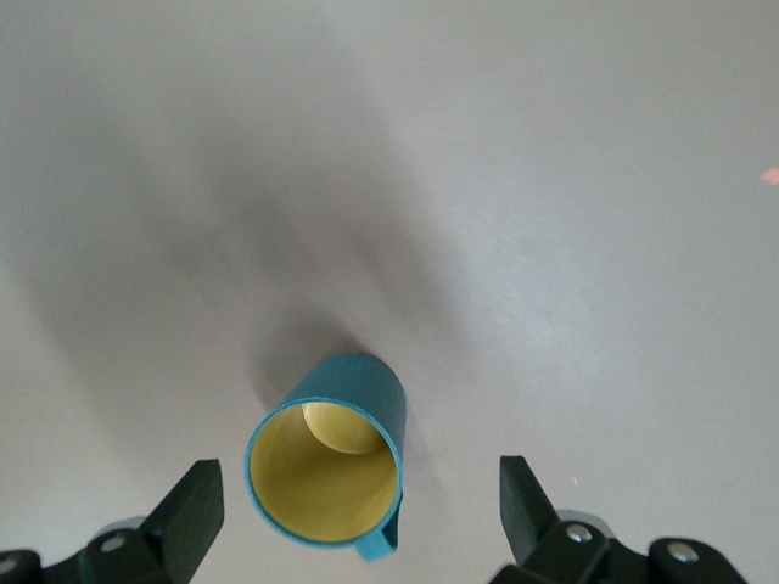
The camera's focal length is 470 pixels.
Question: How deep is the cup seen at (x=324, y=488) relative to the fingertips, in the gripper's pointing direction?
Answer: Around 10.4 cm forward.

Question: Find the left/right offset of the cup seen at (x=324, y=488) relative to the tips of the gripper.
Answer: That's 2.8 cm to the left.

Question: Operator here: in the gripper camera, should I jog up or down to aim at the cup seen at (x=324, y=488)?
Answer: Shift down.

